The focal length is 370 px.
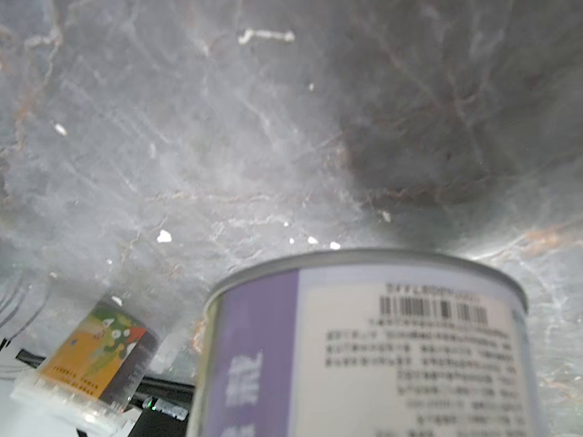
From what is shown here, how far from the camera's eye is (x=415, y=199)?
0.11 m

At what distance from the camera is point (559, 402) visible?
150 millimetres

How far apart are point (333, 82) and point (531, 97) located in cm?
4.6

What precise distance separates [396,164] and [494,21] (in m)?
0.04

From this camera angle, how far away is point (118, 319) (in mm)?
292

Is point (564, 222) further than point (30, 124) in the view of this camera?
No

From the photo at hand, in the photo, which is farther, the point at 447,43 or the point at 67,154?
the point at 67,154

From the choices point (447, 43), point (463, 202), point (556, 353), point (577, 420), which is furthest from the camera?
point (577, 420)

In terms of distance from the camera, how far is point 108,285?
0.26m

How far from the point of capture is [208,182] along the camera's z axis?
143 mm

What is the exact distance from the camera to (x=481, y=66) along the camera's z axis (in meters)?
0.07

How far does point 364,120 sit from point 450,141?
0.02 m

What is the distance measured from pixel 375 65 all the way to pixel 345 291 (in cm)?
5.0

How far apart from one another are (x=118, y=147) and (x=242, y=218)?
0.05 meters

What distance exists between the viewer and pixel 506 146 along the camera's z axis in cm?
8.4

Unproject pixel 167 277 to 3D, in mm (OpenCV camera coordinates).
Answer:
(-64, 31, 218)

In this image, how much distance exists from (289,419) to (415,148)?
0.224 feet

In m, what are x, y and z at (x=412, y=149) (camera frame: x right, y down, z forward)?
(0.033, -0.017, 0.096)

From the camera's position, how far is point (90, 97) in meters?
0.14

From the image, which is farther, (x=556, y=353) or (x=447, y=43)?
(x=556, y=353)

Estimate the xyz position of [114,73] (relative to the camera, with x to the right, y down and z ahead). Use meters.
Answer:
(-0.050, -0.039, 0.126)

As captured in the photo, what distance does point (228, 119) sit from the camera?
11.9cm

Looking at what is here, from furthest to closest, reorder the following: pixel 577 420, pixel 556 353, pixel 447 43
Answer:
pixel 577 420, pixel 556 353, pixel 447 43
